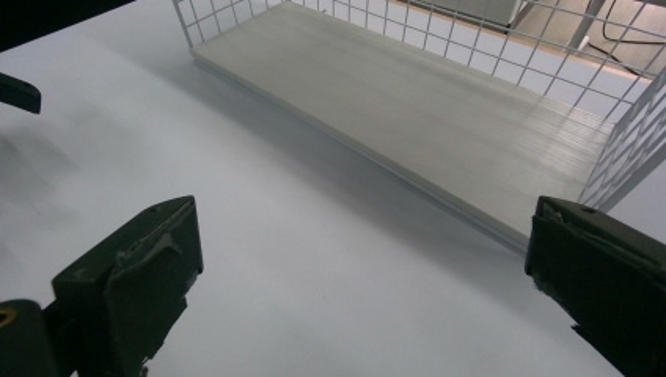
**Question:** Range to the spot at pixel (410,66)?
**Answer:** 0.337 m.

**Question:** From where this photo was taken, how far away is the spot at pixel (429,44)?
**Answer:** 0.384 m.

**Question:** What's the camera's distance to the spot at pixel (610,259)?
**Answer:** 0.066 m.

**Question:** Please determine how far apart the spot at pixel (429,44) and the spot at pixel (610,259) are.
**Answer:** 0.368 m.

**Question:** Is the distance from the camera to the spot at pixel (146,30) greater than the distance to the spot at pixel (223,162)? Answer yes or no.
**Answer:** Yes.

**Question:** From the camera, how far is the spot at pixel (244,351)?
**Answer:** 0.197 m.

**Question:** Measure the straight-line distance from the spot at pixel (410,66) to the spot at pixel (223,162).
**Answer:** 0.202 m.

**Question:** Camera distance of the spot at pixel (583,143)?
**Answer:** 0.268 m.

